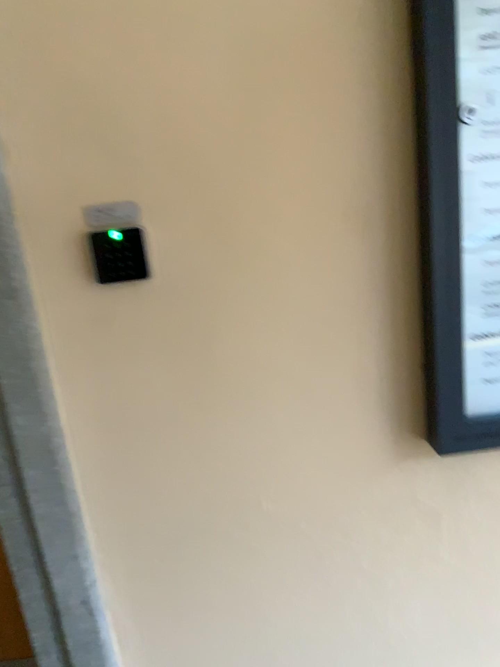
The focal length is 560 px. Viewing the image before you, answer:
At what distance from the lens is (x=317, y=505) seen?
3.47ft

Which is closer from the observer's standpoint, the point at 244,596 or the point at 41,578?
the point at 41,578

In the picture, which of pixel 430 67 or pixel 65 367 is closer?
pixel 430 67

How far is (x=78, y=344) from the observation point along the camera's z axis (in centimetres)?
94

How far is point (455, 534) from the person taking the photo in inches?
42.8

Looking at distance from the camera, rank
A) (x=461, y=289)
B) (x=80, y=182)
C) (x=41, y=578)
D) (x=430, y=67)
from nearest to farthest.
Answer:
(x=430, y=67) < (x=80, y=182) < (x=461, y=289) < (x=41, y=578)

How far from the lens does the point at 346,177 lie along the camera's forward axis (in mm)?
910

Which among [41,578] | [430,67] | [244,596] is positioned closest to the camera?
[430,67]

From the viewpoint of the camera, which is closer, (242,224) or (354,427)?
(242,224)

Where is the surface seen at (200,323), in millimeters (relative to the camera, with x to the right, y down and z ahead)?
(-82, -5, 950)

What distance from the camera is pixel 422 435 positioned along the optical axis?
102 centimetres

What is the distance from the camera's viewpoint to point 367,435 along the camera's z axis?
1027mm

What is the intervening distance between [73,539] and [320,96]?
33.9 inches

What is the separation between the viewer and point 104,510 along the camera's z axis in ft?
3.36

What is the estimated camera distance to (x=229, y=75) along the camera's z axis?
86cm

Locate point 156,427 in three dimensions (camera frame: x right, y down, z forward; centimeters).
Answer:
(-16, 18, 99)

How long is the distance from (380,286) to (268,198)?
9.7 inches

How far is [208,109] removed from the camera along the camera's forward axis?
865 millimetres

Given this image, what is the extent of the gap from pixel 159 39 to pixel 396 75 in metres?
0.37

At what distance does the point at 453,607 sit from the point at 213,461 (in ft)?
1.93

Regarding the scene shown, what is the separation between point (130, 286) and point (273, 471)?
43cm

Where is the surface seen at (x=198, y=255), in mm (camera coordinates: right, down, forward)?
(-84, -117, 922)

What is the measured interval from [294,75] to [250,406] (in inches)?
21.8
